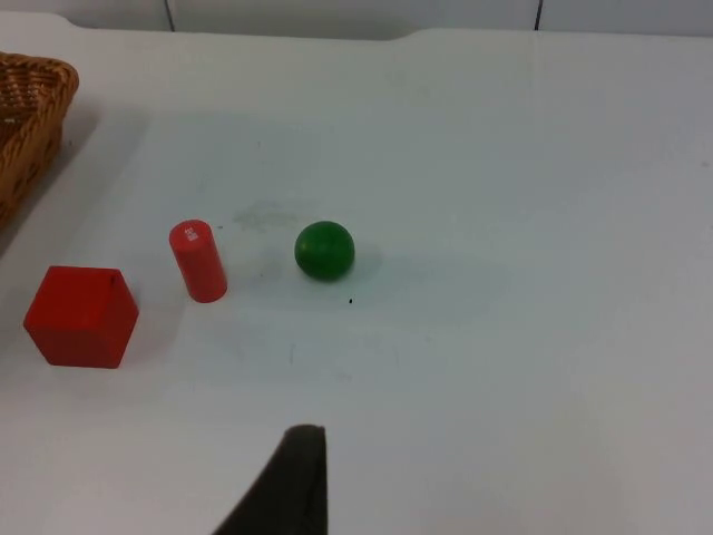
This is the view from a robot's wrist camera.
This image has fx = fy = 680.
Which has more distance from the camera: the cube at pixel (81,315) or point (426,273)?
point (426,273)

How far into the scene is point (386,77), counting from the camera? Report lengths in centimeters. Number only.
67.9

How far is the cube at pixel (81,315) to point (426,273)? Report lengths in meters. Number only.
0.241

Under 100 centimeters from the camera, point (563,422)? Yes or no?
yes

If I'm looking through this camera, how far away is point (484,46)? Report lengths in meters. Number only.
0.709

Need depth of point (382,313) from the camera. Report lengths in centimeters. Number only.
48.8

